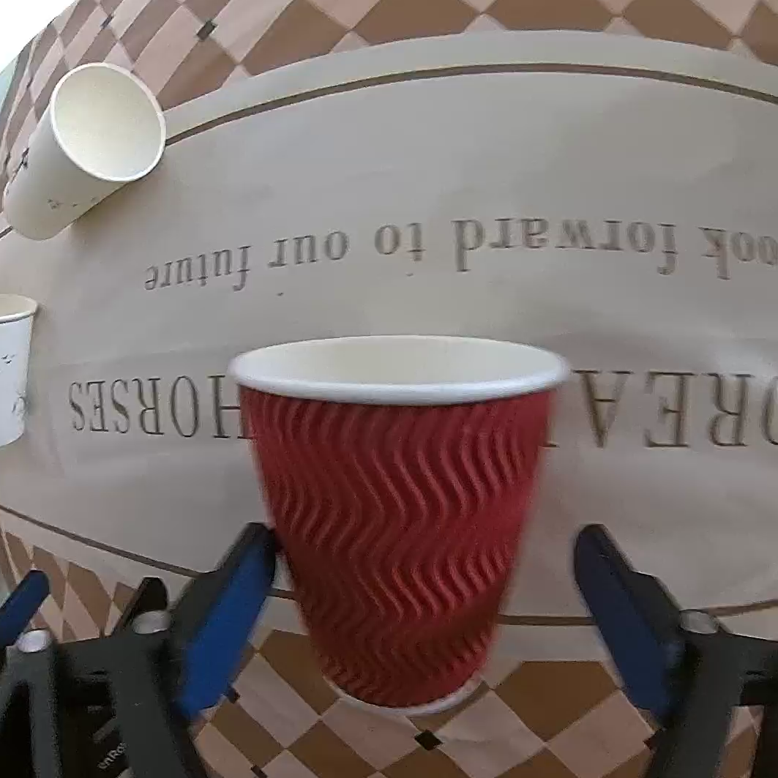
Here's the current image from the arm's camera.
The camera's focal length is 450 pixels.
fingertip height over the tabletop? 4.0 cm.
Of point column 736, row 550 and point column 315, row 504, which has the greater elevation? Point column 315, row 504.
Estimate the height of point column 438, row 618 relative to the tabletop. 6.6 cm.
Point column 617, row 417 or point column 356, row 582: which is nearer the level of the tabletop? Point column 617, row 417.
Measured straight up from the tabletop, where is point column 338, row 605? 7.0 cm.
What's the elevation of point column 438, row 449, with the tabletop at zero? 7.6 cm.
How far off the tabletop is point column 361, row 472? 7.8 cm.
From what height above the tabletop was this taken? 16.1 cm.
